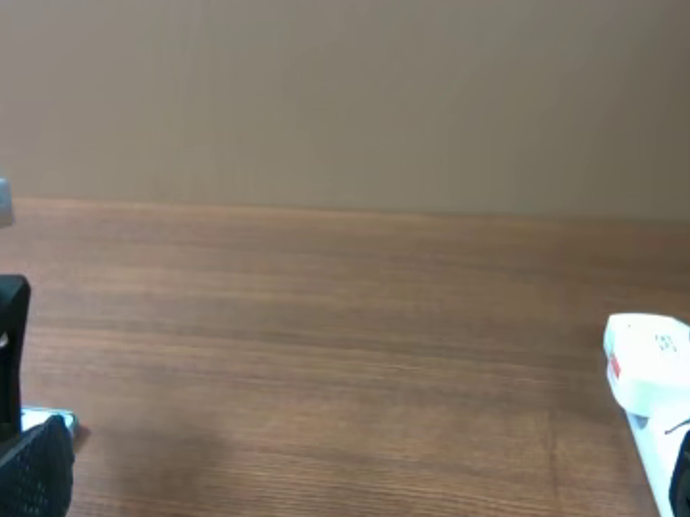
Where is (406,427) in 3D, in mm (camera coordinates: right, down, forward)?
(36, 98, 366)

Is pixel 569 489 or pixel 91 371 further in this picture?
pixel 91 371

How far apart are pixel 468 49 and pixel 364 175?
16.1 cm

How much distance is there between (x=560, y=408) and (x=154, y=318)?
0.294 m

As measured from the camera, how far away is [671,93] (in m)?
0.552

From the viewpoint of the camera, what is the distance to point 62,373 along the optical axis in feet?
1.377

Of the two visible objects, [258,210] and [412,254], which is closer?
[412,254]

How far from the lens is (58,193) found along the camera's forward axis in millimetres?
691

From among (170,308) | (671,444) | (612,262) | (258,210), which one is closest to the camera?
(671,444)

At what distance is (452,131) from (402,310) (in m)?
0.212

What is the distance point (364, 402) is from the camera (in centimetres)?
38.8

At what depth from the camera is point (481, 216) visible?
627 mm

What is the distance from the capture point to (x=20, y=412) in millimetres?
283

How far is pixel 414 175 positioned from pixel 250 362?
0.934 ft

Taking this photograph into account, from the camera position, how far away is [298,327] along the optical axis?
46.0 centimetres

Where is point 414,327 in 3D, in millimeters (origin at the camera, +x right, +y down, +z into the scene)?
(51, 50, 456)

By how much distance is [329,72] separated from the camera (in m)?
0.587

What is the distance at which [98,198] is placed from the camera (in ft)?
2.256

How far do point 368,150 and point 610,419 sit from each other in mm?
352

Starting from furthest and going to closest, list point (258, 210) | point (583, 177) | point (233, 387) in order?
point (258, 210)
point (583, 177)
point (233, 387)

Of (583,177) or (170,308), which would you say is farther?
(583,177)

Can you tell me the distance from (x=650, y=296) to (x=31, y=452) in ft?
1.611

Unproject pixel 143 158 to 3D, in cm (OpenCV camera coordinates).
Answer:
(-21.0, -10.5, 65.8)
